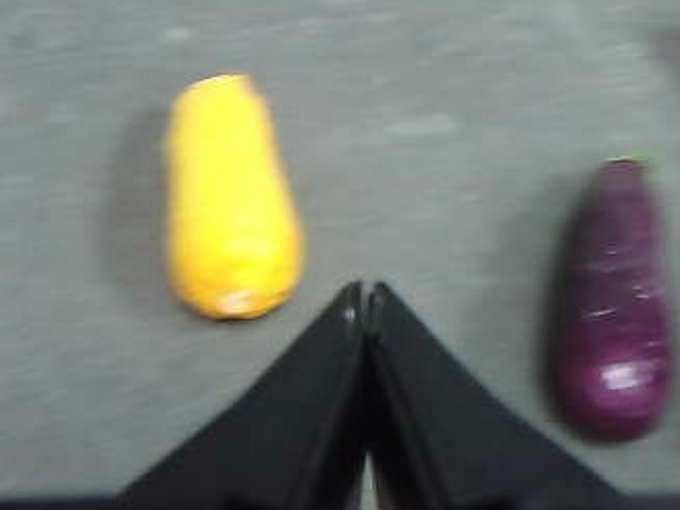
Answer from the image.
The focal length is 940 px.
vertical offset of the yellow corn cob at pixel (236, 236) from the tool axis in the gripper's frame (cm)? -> down 7.7 cm
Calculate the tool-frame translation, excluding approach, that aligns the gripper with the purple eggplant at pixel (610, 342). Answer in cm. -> right 7.8 cm; down 9.9 cm
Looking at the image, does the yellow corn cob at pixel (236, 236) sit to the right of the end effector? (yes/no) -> no
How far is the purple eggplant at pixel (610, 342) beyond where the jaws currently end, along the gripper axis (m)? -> around 0.143 m
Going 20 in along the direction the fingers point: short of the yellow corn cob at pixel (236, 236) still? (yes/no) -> no
